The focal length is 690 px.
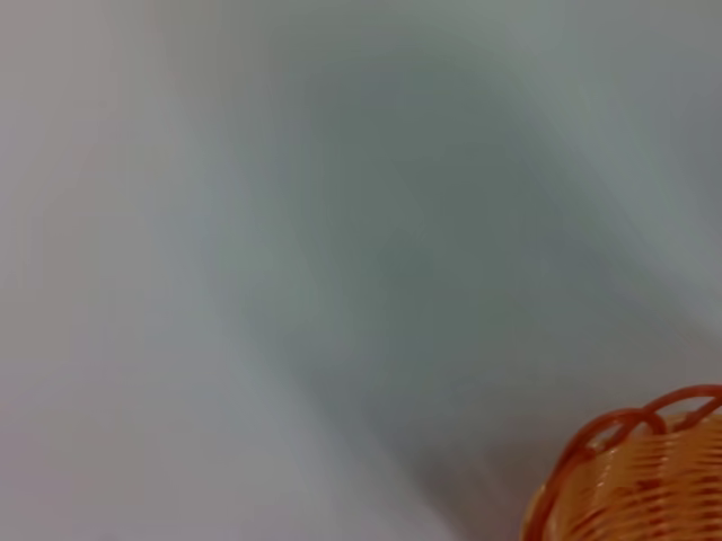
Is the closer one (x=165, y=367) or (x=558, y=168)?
(x=165, y=367)

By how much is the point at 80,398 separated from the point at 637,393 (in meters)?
0.196

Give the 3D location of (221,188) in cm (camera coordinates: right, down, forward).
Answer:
(-4.9, -3.2, 25.5)

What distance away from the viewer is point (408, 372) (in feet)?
0.799

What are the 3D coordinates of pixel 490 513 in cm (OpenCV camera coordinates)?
(4.6, 8.0, 23.2)

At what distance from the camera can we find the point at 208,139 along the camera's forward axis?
261mm

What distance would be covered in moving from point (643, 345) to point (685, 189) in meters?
0.076

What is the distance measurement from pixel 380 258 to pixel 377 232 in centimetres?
1.1

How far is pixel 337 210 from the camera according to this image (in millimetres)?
261

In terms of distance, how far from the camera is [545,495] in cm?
23.6

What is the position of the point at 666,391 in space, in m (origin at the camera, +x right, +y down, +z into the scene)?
(0.117, 0.044, 0.260)

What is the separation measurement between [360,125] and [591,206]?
0.328 ft

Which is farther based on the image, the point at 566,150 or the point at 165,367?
the point at 566,150

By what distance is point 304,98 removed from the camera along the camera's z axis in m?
0.275

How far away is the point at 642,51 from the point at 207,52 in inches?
7.68

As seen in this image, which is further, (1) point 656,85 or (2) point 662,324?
(1) point 656,85

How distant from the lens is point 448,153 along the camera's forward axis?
0.279 metres

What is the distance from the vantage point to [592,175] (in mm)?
288

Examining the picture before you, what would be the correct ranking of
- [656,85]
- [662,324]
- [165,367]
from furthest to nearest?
[656,85] → [662,324] → [165,367]

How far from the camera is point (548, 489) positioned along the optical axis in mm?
236

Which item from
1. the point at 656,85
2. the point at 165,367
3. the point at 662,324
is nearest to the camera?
the point at 165,367

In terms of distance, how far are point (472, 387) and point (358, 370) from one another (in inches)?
1.64

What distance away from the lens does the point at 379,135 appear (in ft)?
0.905
